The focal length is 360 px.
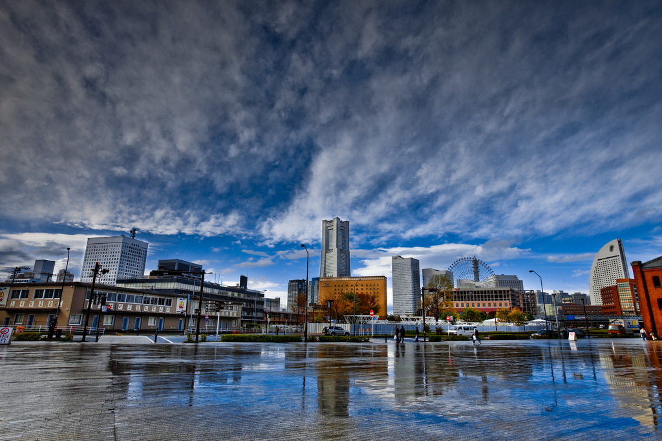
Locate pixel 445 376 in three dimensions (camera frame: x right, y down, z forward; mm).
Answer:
(3835, 5247, 12258)

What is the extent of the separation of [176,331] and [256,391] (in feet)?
205

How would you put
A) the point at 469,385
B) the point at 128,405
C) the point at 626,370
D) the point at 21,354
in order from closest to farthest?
the point at 128,405 < the point at 469,385 < the point at 626,370 < the point at 21,354

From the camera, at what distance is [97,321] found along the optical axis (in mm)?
55812

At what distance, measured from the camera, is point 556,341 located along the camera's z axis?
145 feet

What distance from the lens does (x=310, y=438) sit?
5336mm

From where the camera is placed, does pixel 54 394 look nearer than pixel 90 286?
Yes

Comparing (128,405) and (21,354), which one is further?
(21,354)

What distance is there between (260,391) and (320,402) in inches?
78.1

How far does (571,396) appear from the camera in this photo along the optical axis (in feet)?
28.8

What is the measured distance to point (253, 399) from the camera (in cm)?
797

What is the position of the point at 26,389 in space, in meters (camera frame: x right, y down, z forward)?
(-7.29, 4.05, 8.74)

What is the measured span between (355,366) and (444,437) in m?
10.3

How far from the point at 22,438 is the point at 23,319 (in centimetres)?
6579

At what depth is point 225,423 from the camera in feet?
19.7

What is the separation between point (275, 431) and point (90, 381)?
7.46 meters

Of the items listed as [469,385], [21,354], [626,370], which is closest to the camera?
[469,385]

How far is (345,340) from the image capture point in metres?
43.6

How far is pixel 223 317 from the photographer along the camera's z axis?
76.5m

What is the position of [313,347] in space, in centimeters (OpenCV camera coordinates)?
(-143, 1063, 3053)

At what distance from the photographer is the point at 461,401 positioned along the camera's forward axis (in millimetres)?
8117

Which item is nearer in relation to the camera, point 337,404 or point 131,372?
point 337,404

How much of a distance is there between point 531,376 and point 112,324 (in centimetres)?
6145
